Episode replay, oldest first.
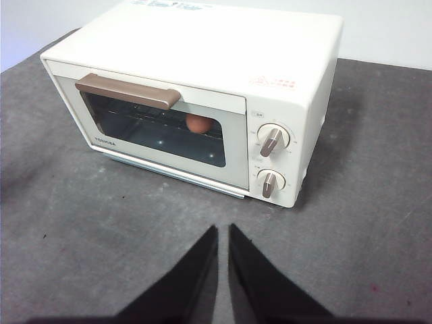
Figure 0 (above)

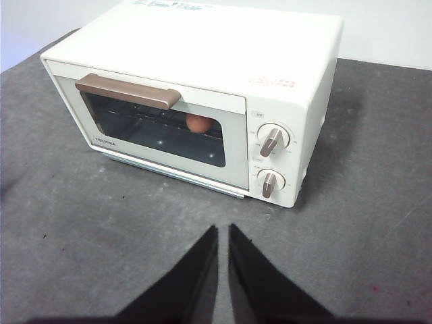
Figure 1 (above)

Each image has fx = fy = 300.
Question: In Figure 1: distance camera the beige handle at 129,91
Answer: 13.9 inches

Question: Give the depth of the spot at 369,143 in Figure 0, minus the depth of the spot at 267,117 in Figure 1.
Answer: 8.0 inches

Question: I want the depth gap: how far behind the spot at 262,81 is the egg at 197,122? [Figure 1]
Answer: 3.3 inches

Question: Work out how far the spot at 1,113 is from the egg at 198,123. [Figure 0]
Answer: 21.3 inches

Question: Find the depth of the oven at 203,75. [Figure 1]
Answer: 13.2 inches

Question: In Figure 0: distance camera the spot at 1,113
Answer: 26.8 inches

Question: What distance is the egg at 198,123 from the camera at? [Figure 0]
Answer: 16.0 inches

